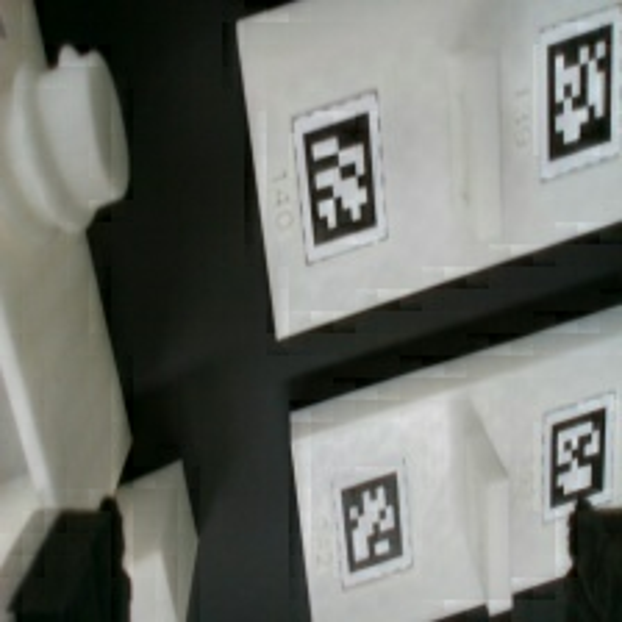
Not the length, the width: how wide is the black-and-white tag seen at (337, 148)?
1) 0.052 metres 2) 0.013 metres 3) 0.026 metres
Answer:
3) 0.026 metres
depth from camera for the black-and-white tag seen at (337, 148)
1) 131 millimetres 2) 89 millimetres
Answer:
1) 131 millimetres
